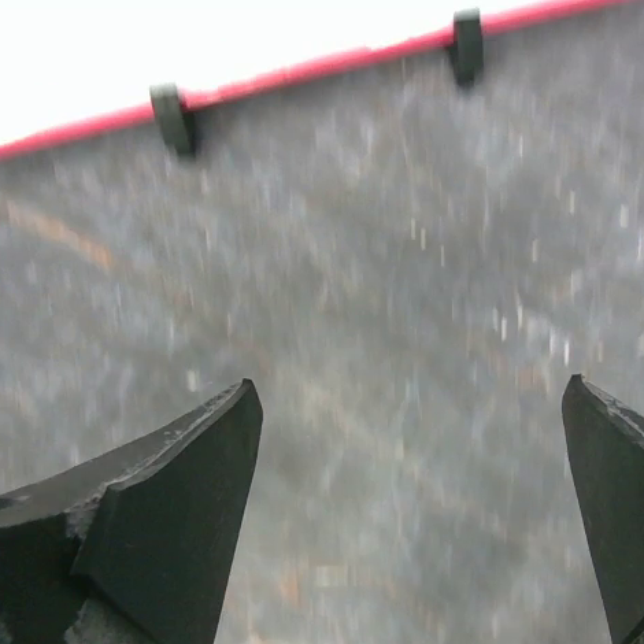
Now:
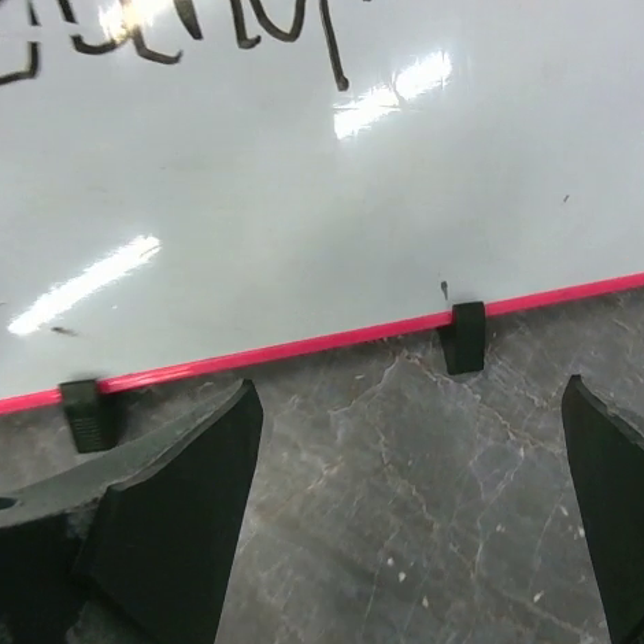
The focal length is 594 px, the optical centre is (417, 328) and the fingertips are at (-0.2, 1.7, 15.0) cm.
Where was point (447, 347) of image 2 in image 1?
[453, 59]
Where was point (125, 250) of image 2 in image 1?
out of view
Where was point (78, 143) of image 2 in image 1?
out of view
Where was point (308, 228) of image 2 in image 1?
out of view
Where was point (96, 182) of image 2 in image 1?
out of view
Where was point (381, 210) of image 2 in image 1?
out of view
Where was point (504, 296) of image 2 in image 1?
[499, 8]
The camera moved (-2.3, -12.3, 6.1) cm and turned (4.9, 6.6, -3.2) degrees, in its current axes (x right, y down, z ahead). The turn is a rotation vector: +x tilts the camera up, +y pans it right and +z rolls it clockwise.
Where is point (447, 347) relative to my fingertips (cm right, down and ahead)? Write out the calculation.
In image 1: (453, 59)
Lens distortion: small
With the camera's turn undone = (453, 59) rotated by (-4.9, -6.6, 3.2) degrees = (397, 119)
Shift in y = 119 - 347 = -228 px
Pixels from centre = 119 - 328 = -209 px
Depth = (focal length · move down - pixels from centre · move ahead) / shift = (594 · (-12.3) - (-209) · 6.1) / (-228) = (-7306.2 - (-1274.9)) / (-228) = -6031.3 / (-228) = 26.5 cm
Right of the camera = (x - centre x) · depth / focal length = (447 - 417) · 26.5 / 594 = 1.3 cm
Down from the camera = (y - centre y) · depth / focal length = (347 - 328) · 26.5 / 594 = 0.8 cm
From the fingertips = (right, down, depth) - fingertips = (1.3, 0.8, 26.5) - (-0.2, 1.7, 15.0) = (1.5, -0.9, 11.5) cm
Between the fingers? no
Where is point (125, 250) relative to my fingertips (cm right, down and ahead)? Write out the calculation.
In image 1: out of view, so can't triangulate
Depth ≈ 21.6 cm
Right of the camera = (x - centre x) · depth / focal length = (125 - 417) · 21.6 / 594 = -10.6 cm
Down from the camera = (y - centre y) · depth / focal length = (250 - 328) · 21.6 / 594 = -2.8 cm
From the fingertips = (right, down, depth) - fingertips = (-10.6, -2.8, 21.6) - (-0.2, 1.7, 15.0) = (-10.4, -4.5, 6.6) cm
Between the fingers? no
